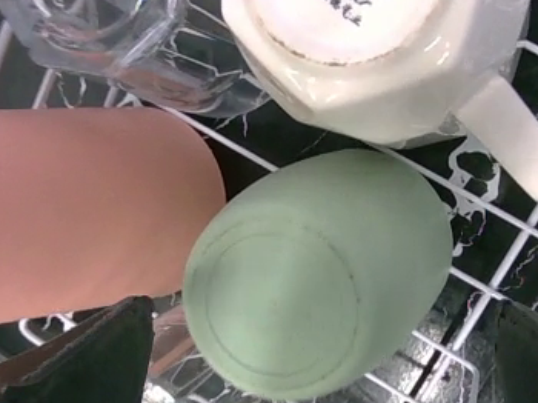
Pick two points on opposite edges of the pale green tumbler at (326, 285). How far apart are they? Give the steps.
Actual size ≈ 5.8 cm
Edges: (258, 182), (379, 363)
Apparent size = sqrt((379 - 258)^2 + (363 - 182)^2) = 218 px
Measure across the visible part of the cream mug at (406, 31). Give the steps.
Actual size ≈ 7.0 cm
Edges: (232, 31), (523, 31)
Apparent size = 523 - 232 = 291 px
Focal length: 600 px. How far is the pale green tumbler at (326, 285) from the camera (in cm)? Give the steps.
Distance = focal length * actual size / apparent size = 600 * 5.8 / 218 = 16.0 cm
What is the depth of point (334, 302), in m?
0.15
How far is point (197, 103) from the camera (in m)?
0.23
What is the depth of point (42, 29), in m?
0.18
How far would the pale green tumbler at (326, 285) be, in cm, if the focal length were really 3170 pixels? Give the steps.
Distance = focal length * actual size / apparent size = 3170 * 5.8 / 218 = 84.3 cm
